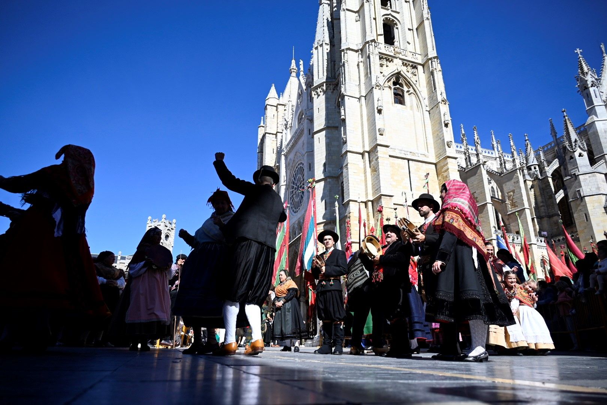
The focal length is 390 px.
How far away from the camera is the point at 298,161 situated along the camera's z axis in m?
25.3

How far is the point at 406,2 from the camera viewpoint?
2333cm

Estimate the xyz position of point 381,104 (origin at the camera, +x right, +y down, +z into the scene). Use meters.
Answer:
(3.76, -4.73, 18.59)

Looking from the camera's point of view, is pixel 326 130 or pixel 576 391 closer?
pixel 576 391

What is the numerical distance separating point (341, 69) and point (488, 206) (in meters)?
11.0

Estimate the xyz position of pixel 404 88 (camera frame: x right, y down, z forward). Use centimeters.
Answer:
(549, -618, 2100)

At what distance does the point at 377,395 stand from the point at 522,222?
27.6 metres

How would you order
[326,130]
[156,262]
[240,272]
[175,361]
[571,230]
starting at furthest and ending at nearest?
[571,230]
[326,130]
[156,262]
[240,272]
[175,361]

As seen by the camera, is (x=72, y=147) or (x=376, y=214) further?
(x=376, y=214)

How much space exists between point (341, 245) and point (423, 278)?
13.7 metres

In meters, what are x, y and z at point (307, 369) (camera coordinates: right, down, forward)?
(0.02, 0.85, 1.96)

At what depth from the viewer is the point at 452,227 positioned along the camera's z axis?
383 cm

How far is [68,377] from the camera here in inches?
59.4

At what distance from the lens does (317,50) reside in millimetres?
23016

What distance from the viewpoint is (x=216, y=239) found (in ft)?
14.2

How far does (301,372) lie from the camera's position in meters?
1.80

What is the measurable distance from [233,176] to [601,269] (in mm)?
6325

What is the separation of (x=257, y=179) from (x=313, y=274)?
100 inches

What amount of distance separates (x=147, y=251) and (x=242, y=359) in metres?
2.89

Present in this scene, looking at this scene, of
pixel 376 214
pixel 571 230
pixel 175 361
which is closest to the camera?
pixel 175 361

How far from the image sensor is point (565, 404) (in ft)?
3.20

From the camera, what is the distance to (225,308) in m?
3.60
